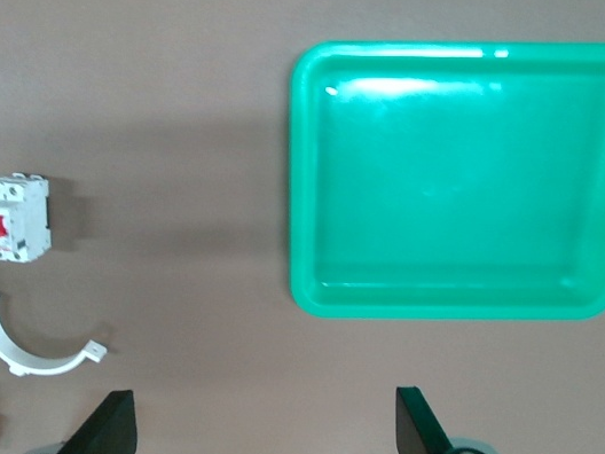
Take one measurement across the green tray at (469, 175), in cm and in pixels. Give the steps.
Actual span ≈ 26.3 cm
Edge pixels: (474, 42), (474, 318)
Span in pixels = 318 - 42 = 276 px
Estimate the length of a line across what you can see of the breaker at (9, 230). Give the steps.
Actual span ≈ 8.0 cm
Edge pixels: (9, 177), (9, 260)
Span in pixels = 260 - 177 = 83 px
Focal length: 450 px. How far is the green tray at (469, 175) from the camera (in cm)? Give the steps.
Distance from the camera = focal length · actual span / span in pixels = 450 · 26.3 / 276 = 42.9 cm
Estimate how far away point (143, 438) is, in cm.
53.8
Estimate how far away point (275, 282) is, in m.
0.474
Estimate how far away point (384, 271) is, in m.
0.468
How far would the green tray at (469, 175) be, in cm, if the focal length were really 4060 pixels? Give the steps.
Distance from the camera = focal length · actual span / span in pixels = 4060 · 26.3 / 276 = 386.9 cm
